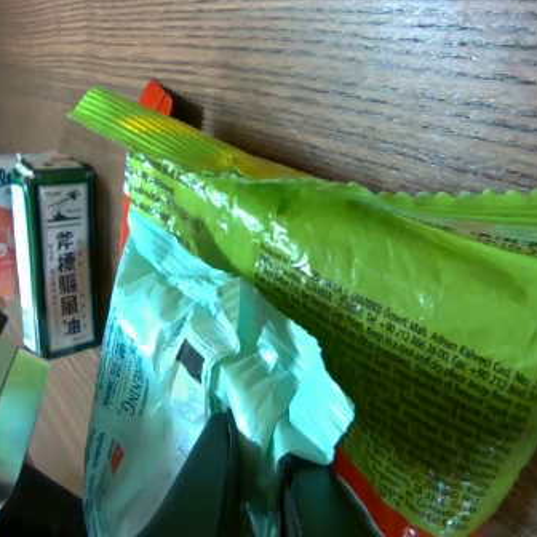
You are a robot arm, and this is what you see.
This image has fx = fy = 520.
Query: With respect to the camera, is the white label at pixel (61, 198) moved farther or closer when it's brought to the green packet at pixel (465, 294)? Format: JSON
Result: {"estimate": "closer"}
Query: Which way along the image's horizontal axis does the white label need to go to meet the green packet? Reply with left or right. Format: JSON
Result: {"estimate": "right"}
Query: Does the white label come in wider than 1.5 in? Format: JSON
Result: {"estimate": false}
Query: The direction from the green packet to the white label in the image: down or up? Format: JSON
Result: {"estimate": "up"}
